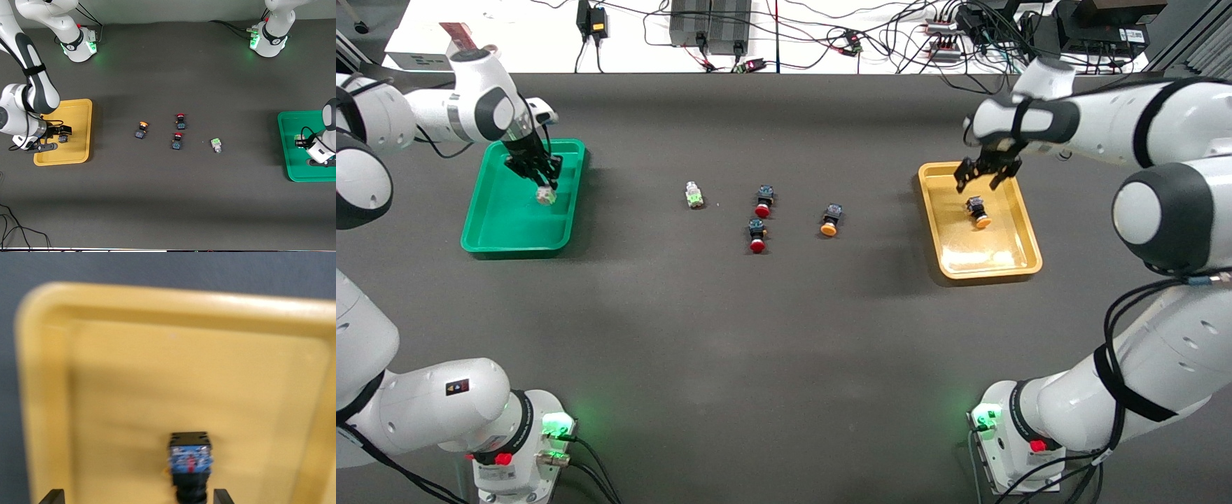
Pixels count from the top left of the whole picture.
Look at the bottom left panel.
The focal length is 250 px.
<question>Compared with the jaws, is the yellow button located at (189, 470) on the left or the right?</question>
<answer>That's right.</answer>
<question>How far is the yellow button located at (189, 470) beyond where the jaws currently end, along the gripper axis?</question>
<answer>1.7 in along the approach axis.</answer>
